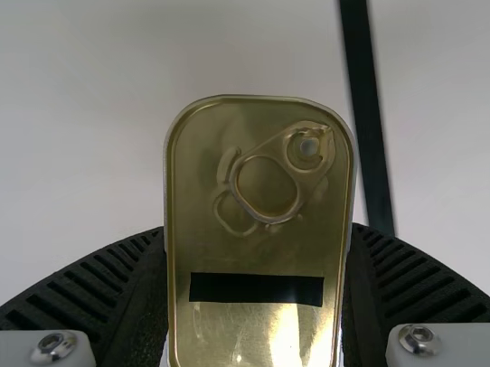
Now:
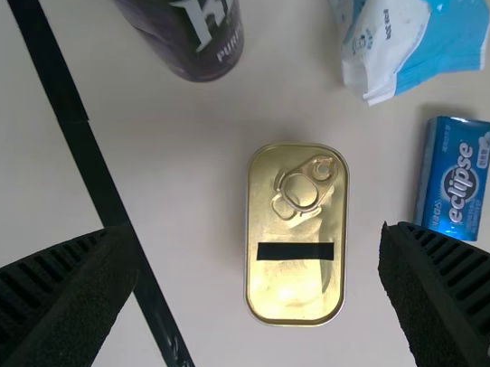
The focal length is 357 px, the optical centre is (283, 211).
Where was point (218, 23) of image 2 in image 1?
out of view
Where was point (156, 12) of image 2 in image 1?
out of view
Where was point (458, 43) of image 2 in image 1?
out of view
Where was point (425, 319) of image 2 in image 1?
on the gripper
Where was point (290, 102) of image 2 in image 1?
out of view
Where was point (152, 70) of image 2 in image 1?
out of view
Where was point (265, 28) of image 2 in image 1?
out of view
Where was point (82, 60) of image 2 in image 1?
out of view
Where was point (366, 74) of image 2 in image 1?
out of view
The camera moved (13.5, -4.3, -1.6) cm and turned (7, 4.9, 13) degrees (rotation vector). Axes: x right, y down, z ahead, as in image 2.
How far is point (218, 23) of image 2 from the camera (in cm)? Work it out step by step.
Same point in image 1: out of view, so can't triangulate
Estimated depth ≈ 17.0 cm
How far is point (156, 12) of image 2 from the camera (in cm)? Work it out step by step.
Same point in image 1: out of view, so can't triangulate
Estimated depth ≈ 14.1 cm
